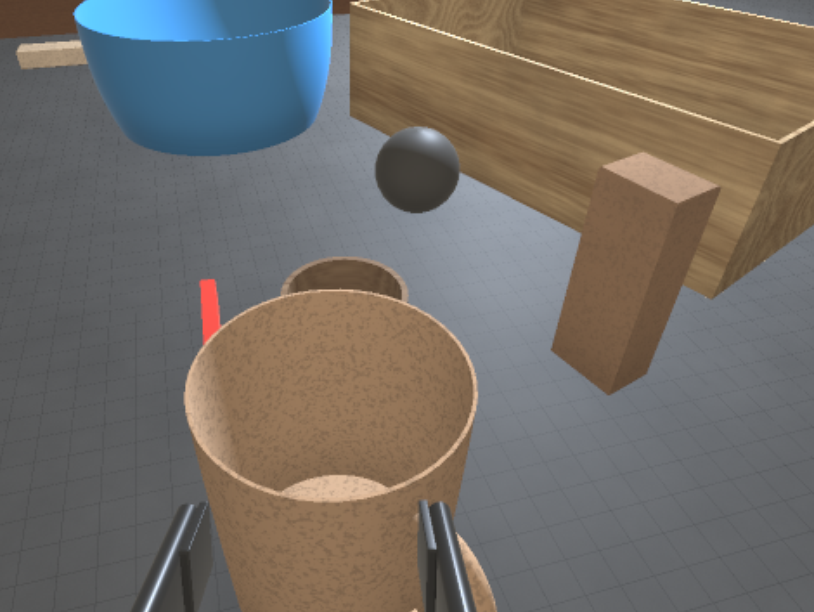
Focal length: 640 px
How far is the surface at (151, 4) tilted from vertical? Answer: 2 deg
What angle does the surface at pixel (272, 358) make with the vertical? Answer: 1 deg
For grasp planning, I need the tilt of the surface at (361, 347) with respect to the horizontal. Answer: 89 deg
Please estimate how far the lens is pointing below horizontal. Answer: 39 deg
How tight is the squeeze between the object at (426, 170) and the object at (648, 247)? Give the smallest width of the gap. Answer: 5.9 in
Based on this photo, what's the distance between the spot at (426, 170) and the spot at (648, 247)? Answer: 7.9 in
